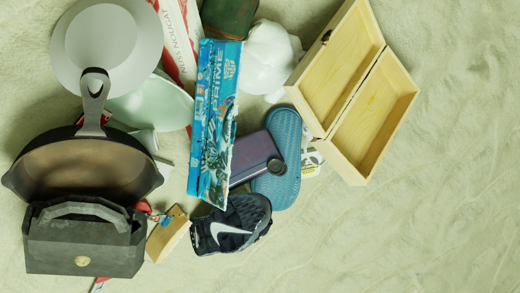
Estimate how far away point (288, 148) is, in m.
0.893
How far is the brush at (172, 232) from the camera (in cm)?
92.4
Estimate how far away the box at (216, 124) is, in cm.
70.8
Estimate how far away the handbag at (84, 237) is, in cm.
77.0
